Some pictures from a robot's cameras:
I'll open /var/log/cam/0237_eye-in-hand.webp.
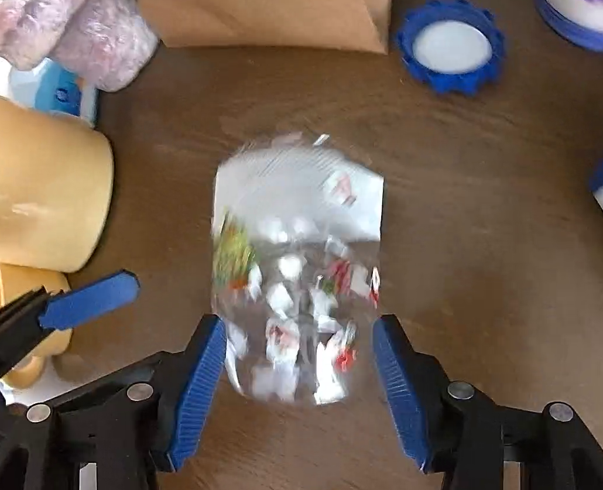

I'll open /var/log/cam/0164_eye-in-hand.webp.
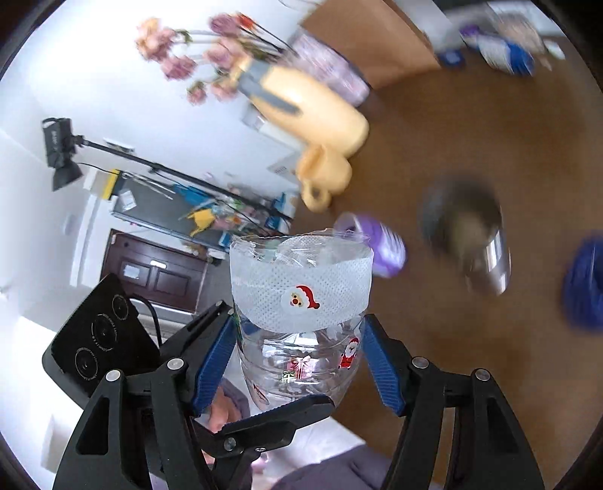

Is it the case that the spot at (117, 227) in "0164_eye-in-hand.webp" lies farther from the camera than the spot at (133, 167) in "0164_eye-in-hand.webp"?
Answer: yes
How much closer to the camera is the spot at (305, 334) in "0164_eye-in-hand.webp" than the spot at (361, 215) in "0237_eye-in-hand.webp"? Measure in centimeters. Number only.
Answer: 3.4
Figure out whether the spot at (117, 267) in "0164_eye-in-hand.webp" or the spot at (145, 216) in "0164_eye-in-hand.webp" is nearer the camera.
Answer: spot at (145, 216) in "0164_eye-in-hand.webp"
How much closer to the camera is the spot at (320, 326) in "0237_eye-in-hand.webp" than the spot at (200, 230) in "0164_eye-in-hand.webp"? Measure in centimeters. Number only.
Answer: 241.6
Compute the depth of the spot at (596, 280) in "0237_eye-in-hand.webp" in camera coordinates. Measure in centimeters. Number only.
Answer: 10.9
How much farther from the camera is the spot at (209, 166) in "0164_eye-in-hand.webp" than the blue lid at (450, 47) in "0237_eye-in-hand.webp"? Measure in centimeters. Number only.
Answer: 138.6
